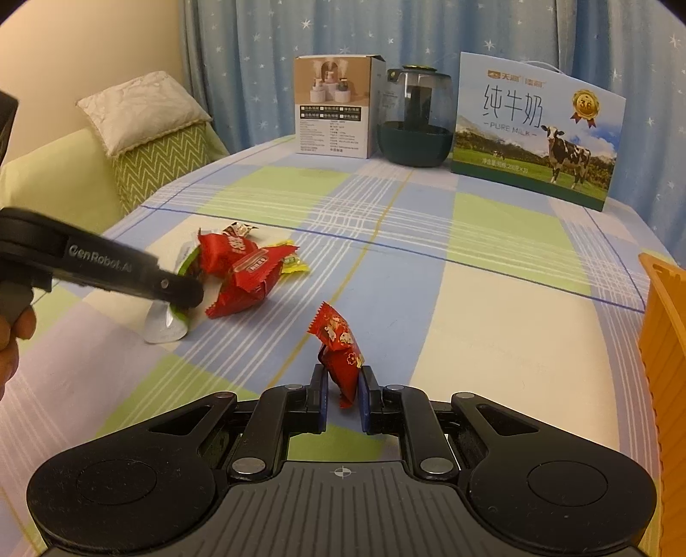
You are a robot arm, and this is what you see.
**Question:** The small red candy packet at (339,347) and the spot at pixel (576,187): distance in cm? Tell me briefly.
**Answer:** Roughly 48.9 centimetres.

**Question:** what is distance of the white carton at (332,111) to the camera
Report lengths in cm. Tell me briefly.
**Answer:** The camera is 47.6 centimetres from the white carton at (332,111).

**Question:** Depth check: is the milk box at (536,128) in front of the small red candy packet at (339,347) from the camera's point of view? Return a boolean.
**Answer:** false

